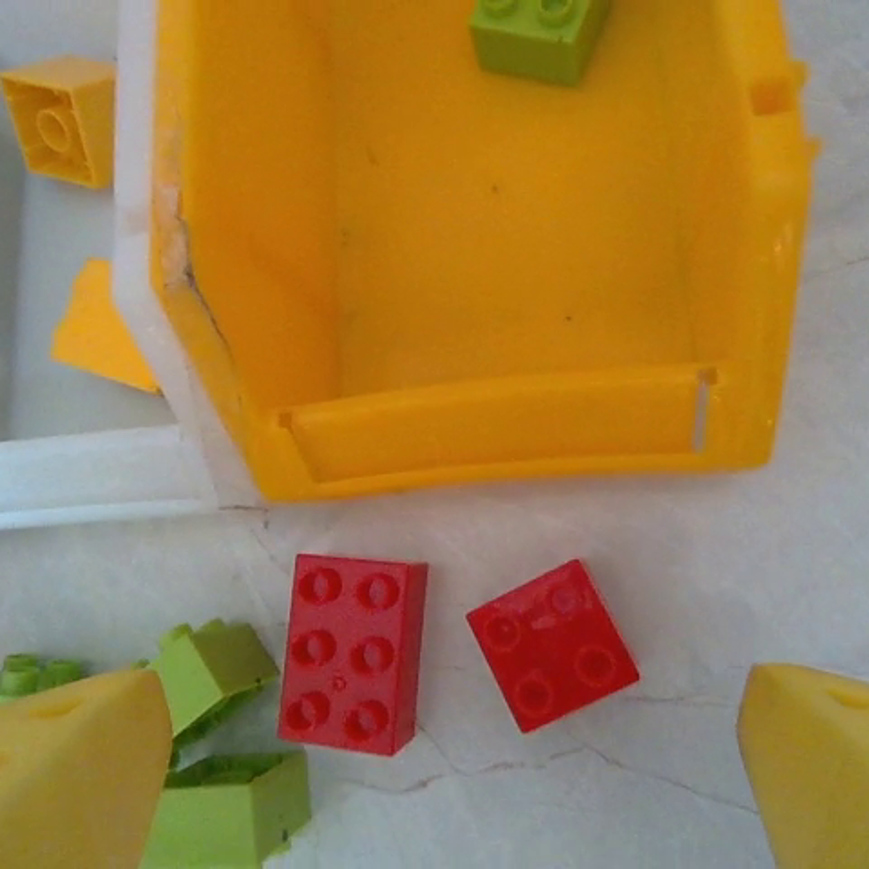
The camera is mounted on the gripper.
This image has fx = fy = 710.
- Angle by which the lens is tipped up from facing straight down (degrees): 18
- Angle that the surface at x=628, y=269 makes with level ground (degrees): 1
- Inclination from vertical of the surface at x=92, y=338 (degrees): 88
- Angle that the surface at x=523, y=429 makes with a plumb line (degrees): 49
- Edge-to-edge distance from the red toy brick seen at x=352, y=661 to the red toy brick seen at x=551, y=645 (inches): 0.6
